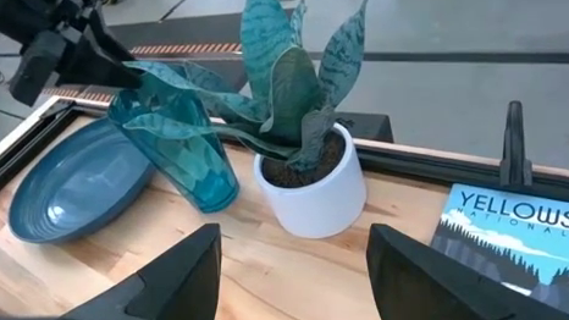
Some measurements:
Prompt: Between the book and the image centre, which has the larger pixel x-coordinate, the centre or the object?
Response: The object

Prompt: With pixel x increasing to the right, is the book's x-coordinate minus the image centre's x negative or positive?
Response: Positive

Prompt: Reading the picture as a north-up map, is the book further north than the potted plant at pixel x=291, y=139?
Response: No

